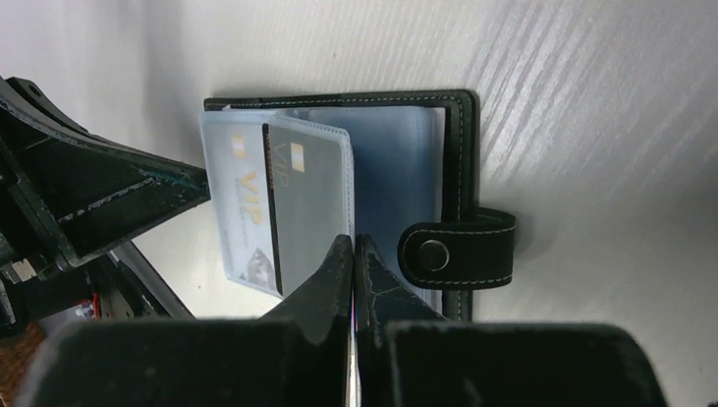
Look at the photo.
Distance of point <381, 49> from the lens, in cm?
15.9
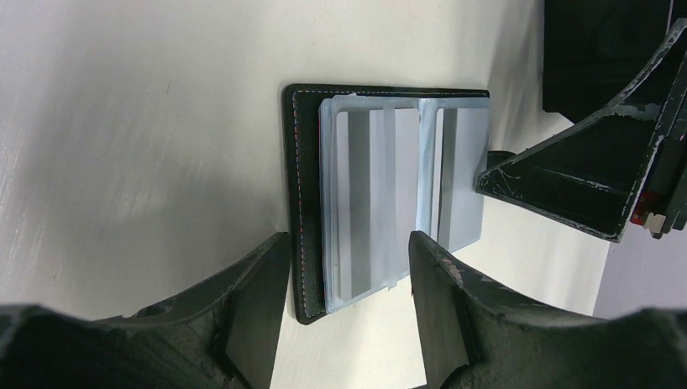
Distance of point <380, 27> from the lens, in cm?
16.9
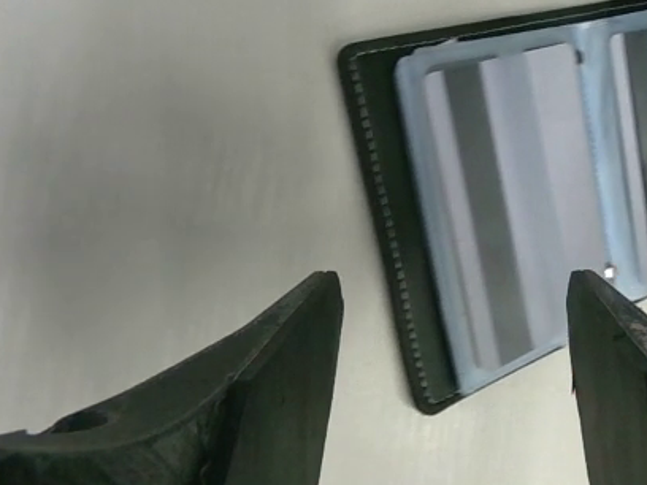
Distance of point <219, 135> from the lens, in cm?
16.7
